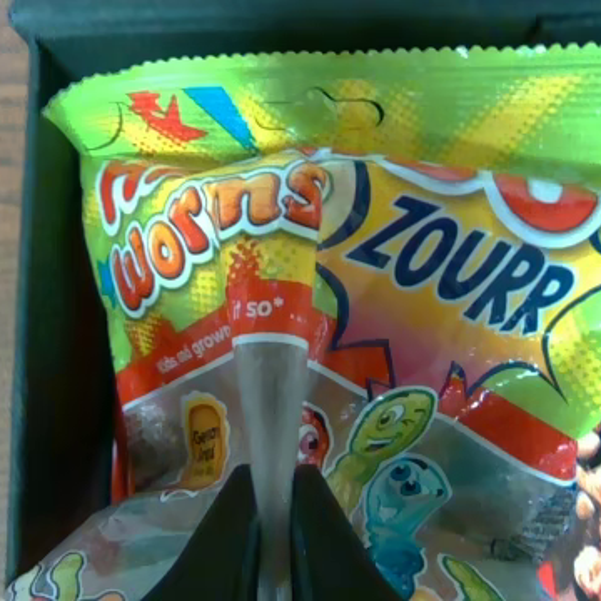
Want the box at (89, 39) closer to the image centre? Push it from which side, left or right?

Left.

Poking the box at (89, 39) so it moves toward the image's vertical centre line: left or right side?

Left.

